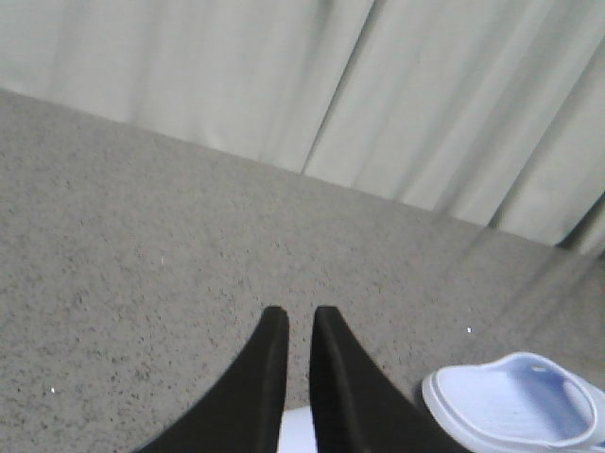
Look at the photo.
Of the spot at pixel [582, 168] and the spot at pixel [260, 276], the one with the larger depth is the spot at pixel [582, 168].
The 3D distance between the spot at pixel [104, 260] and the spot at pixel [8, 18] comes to 12.4 inches.
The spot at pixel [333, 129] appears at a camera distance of 26.8 inches.
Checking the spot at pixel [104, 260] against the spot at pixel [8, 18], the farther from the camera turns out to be the spot at pixel [8, 18].
